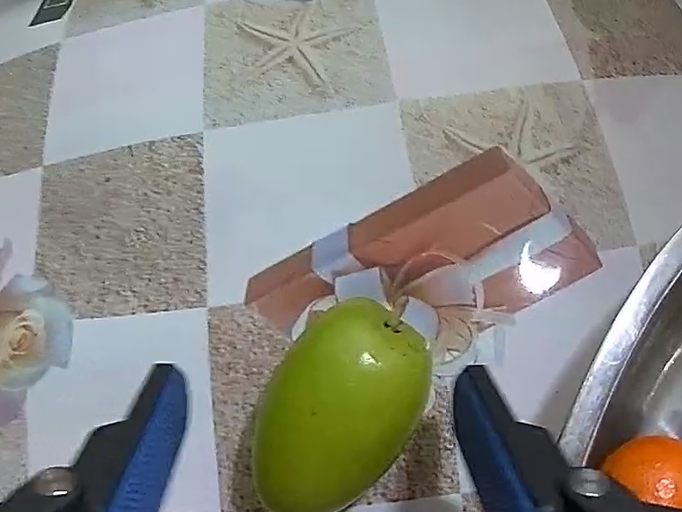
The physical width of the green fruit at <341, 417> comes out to 3.5 cm.
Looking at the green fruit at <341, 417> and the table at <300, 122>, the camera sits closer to the green fruit.
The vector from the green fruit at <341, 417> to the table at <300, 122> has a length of 10.3 cm.
